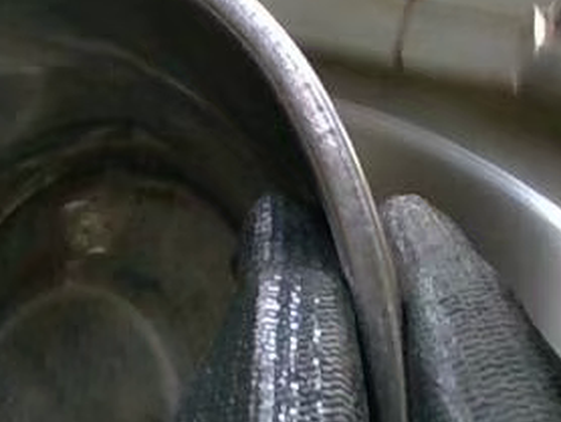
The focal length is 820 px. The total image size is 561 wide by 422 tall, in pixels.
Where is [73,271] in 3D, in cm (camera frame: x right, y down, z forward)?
(-4.2, 1.2, 16.7)

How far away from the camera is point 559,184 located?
0.345 meters

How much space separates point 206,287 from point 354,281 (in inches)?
2.82

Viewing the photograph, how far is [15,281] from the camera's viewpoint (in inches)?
6.84

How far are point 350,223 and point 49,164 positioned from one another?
0.107 m

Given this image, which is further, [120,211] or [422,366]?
[120,211]

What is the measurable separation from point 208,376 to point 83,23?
0.087 meters

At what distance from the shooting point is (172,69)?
0.440ft

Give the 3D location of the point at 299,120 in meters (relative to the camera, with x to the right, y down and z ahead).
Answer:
(0.002, -0.009, 0.083)

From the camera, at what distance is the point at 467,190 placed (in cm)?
34.8

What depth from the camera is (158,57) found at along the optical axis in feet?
0.439

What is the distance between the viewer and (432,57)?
0.407 metres

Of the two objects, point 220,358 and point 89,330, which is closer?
point 220,358

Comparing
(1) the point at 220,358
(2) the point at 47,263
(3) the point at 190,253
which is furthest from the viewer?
(2) the point at 47,263

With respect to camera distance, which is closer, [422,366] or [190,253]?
[422,366]

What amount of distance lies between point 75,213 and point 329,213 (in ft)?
0.327

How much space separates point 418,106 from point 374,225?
0.313 m

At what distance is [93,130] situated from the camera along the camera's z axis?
0.526 feet

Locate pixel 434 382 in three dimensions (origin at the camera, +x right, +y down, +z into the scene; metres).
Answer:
(0.012, 0.014, 0.066)

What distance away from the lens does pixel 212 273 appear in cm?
14.3

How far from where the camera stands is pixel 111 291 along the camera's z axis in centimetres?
16.0

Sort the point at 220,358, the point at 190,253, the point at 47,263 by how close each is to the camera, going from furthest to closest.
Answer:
the point at 47,263 > the point at 190,253 > the point at 220,358

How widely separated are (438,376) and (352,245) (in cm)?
1.5
